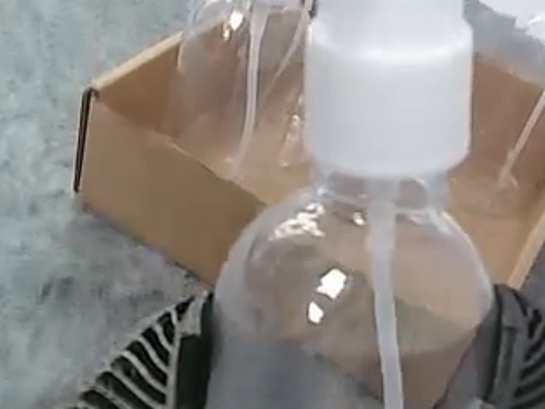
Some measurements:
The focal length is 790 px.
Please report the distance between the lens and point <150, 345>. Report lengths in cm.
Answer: Its depth is about 11.3 cm.
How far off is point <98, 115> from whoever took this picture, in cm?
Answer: 27.0 cm, roughly.
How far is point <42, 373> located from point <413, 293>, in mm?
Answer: Just about 173 mm.
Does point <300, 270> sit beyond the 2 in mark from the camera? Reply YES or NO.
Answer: YES
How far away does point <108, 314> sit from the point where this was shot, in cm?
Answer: Around 27.0 cm.
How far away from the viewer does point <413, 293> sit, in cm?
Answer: About 10.7 cm.
